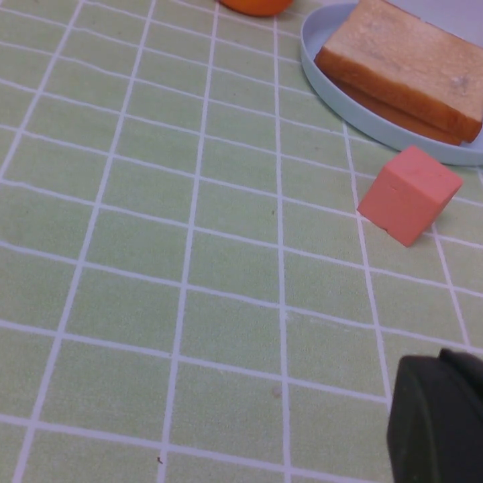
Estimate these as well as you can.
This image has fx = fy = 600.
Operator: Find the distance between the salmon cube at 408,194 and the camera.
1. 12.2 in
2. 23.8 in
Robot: 1
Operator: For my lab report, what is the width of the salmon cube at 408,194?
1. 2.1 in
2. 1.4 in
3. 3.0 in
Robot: 2
